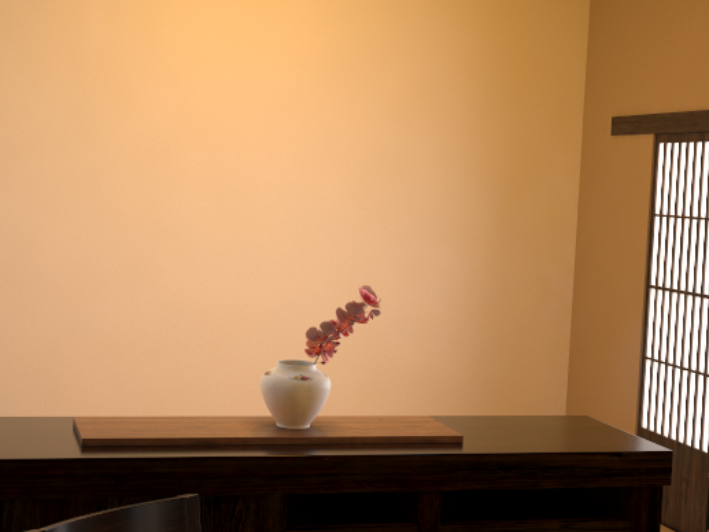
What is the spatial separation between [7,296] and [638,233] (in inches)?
132

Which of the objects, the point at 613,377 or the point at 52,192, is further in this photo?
the point at 613,377

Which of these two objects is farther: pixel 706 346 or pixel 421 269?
pixel 421 269

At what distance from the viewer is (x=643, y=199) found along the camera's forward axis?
6.53m

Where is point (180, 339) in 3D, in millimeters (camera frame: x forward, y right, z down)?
(6581, -941, 395)

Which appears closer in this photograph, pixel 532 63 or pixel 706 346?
pixel 706 346

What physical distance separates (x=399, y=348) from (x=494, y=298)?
2.11 ft

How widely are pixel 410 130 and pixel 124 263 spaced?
177 centimetres

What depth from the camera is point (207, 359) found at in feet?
21.8

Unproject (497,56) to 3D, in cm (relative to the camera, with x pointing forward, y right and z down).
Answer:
(700, 83, -121)

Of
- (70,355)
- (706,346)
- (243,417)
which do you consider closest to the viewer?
(243,417)

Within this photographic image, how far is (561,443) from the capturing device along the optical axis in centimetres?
333

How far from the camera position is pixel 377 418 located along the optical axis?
342 cm

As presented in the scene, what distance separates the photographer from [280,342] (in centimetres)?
675

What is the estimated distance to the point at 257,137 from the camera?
21.7ft

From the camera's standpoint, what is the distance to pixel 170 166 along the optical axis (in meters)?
6.49

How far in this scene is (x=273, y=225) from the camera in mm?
6684

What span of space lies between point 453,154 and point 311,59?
99 centimetres

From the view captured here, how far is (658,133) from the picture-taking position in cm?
641

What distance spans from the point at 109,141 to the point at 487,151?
217cm

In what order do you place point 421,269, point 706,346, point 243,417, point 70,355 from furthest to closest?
point 421,269 > point 70,355 > point 706,346 > point 243,417

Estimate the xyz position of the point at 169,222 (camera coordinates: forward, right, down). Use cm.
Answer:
(651, -99, -23)

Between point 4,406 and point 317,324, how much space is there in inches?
67.9
